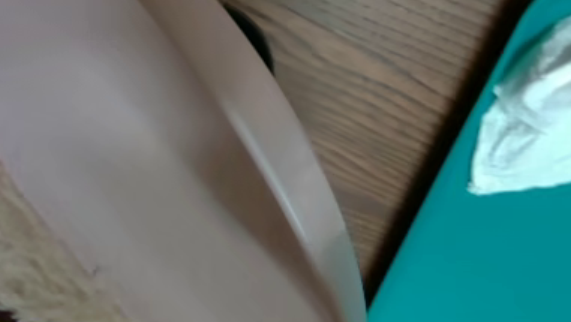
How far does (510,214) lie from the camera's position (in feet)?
0.89

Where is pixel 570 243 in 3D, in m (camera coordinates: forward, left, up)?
(0.283, -0.180, -0.052)

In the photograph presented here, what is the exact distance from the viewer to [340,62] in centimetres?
23.3

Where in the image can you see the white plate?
[137, 149]

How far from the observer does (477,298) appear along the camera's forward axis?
0.29 metres

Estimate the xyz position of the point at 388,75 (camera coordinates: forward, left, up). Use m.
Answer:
(0.237, -0.051, 0.042)

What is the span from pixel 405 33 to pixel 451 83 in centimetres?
3.6

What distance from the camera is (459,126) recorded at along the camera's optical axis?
0.25m

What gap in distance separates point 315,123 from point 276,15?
2.12 inches

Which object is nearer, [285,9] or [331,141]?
[285,9]

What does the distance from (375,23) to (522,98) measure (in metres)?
0.08

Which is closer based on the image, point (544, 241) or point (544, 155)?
point (544, 155)

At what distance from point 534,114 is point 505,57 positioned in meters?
0.03

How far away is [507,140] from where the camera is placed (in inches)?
9.57

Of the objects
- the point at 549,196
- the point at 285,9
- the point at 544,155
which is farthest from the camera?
the point at 549,196

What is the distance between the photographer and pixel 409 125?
0.25 m

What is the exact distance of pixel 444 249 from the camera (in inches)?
10.87

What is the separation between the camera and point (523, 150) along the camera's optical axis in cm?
24.1
